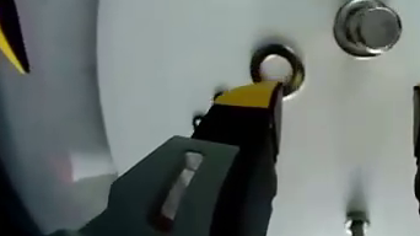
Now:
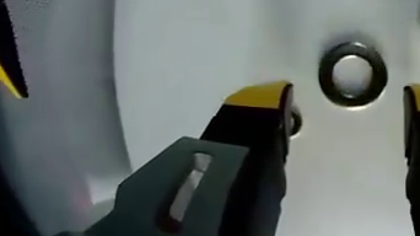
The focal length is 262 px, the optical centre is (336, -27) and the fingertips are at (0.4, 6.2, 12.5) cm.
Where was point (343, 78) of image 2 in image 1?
[269, 73]
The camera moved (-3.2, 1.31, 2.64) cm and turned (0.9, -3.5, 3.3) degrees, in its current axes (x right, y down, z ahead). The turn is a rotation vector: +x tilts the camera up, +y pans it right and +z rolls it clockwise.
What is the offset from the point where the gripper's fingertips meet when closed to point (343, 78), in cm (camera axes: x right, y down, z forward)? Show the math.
Match in image 1: (269, 73)
Lens distortion: too large to triangulate
Depth by eye ≈ 12.6 cm
Right of the camera ≈ 0.3 cm
Down from the camera ≈ 5.4 cm
Offset = (right, down, depth) − fingertips = (0.3, 5.4, 12.6) − (0.4, 6.2, 12.5) = (-0.1, -0.8, 0.1) cm
Between the fingers? yes
